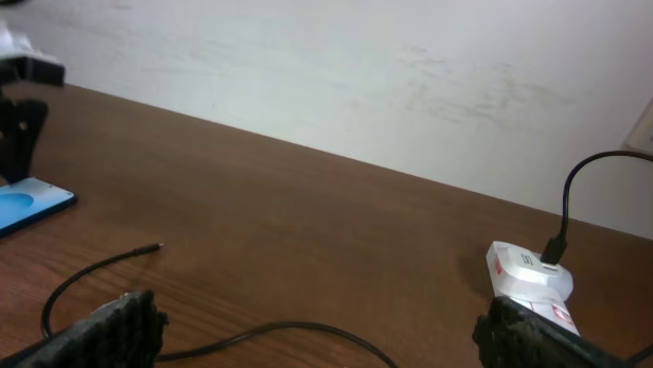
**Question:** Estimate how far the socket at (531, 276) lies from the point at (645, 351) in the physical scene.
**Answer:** approx. 14.5 centimetres

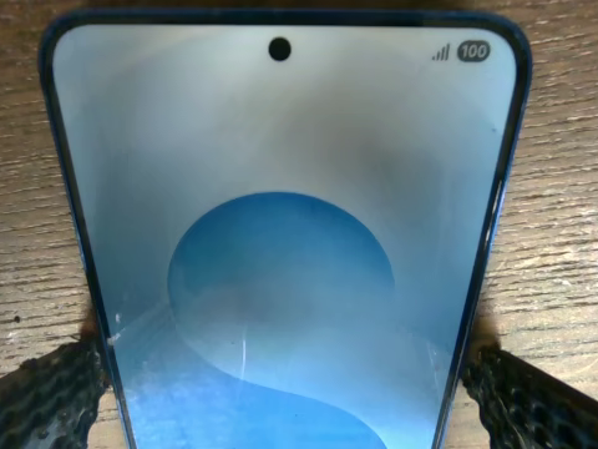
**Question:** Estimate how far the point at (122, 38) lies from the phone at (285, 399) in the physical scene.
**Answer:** approx. 8.1 centimetres

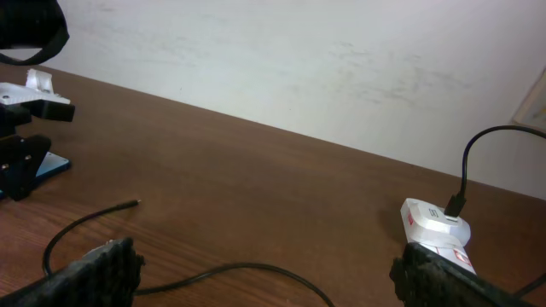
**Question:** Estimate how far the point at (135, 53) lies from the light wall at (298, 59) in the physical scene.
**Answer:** approx. 38.5 centimetres

